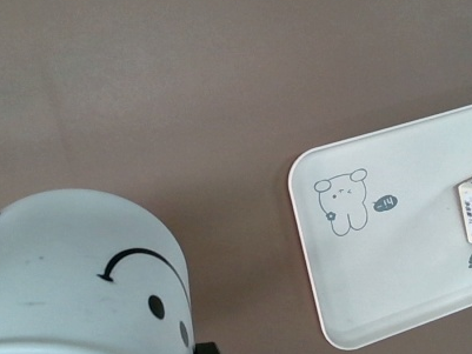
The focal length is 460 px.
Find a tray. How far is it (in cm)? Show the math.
Pixel: (393, 266)
Edge pixels: (405, 124), (457, 311)
Size in pixels = sqrt((457 - 405)**2 + (311 - 124)**2) = 194 px
Actual size ~ 21.9 cm
Distance from the camera = focal length * actual size / size in pixels = 460 * 21.9 / 194 = 51.9 cm
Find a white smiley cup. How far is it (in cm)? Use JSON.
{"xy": [61, 307], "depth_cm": 11.3}
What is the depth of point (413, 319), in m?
0.50
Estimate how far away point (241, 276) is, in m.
0.46
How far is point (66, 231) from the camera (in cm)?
14.4
